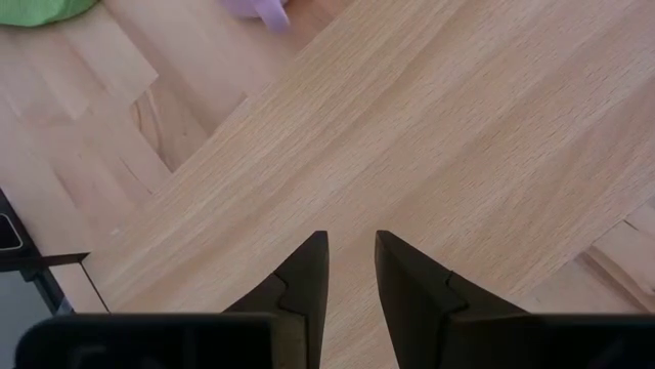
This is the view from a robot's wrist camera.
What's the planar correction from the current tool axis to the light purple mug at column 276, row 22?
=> 51 millimetres left, then 87 millimetres up
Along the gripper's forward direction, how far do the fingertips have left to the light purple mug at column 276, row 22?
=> 202 millimetres
